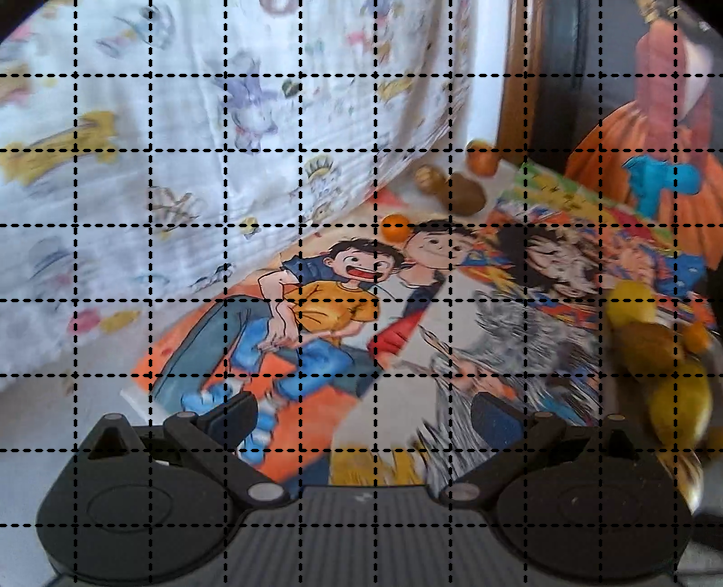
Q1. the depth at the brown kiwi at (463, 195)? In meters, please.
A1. Maybe 0.403 m.

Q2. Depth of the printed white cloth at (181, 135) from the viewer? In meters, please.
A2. Its depth is about 0.151 m.

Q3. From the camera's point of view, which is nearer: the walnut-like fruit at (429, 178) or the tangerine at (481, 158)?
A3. It's the walnut-like fruit.

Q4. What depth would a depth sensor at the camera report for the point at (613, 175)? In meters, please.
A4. Depth: 0.657 m.

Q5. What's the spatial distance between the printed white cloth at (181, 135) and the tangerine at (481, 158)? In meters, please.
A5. 0.538 m

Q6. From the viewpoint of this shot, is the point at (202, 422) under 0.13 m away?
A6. yes

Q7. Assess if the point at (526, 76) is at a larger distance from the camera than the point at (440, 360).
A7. yes

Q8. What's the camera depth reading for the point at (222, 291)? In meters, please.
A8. It's about 0.265 m away.

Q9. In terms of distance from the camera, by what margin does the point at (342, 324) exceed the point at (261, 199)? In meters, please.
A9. Estimated 0.038 m.

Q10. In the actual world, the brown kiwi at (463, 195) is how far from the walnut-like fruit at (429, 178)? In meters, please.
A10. It's about 0.067 m.

